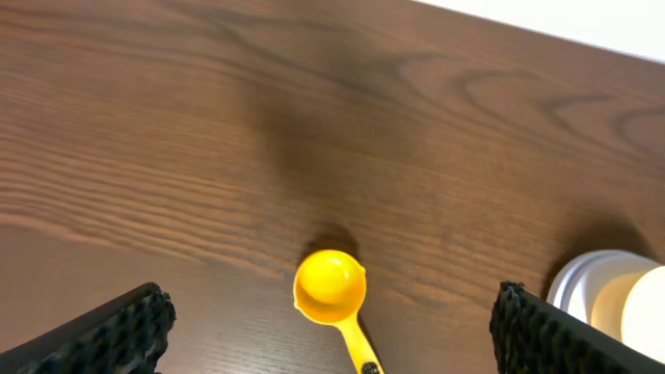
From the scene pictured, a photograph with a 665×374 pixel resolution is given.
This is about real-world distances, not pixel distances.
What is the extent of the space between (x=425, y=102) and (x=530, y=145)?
0.131 meters

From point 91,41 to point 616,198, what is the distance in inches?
23.80

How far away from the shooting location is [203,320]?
308mm

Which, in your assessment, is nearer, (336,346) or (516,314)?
(516,314)

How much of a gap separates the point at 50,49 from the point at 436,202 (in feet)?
1.425

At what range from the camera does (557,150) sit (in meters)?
0.386

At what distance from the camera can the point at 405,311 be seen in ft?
1.081

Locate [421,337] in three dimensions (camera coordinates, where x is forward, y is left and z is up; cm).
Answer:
(32.6, -8.4, -14.5)

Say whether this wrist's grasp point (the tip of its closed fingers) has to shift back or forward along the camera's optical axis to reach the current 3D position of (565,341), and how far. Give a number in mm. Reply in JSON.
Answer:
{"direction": "back", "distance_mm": 24}

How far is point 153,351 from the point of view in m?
0.090

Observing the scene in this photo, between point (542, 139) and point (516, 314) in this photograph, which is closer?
point (516, 314)

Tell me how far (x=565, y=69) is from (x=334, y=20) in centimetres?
29.0

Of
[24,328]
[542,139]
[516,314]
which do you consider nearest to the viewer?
[516,314]

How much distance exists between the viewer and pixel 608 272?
31.5cm

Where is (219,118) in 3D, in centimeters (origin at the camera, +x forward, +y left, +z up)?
(35.1, 12.0, 7.1)

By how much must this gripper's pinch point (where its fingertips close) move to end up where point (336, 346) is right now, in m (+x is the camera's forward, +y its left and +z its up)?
(0.220, -0.002, -0.116)

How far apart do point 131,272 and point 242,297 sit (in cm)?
10.5

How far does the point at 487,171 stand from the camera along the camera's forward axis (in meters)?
0.371

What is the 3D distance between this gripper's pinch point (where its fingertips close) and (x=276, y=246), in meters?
0.242

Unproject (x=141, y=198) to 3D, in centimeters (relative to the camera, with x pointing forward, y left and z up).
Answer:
(32.5, 18.7, -1.1)

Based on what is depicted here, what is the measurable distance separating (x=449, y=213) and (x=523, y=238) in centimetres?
8.5

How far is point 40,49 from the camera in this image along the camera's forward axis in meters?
0.346

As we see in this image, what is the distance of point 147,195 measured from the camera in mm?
326

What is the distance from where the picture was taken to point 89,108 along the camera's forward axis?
1.111ft

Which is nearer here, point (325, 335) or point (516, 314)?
point (516, 314)

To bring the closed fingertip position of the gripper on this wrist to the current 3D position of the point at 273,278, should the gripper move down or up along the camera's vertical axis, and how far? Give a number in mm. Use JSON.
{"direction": "down", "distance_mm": 54}

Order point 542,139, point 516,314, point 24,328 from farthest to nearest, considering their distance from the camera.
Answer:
1. point 542,139
2. point 24,328
3. point 516,314
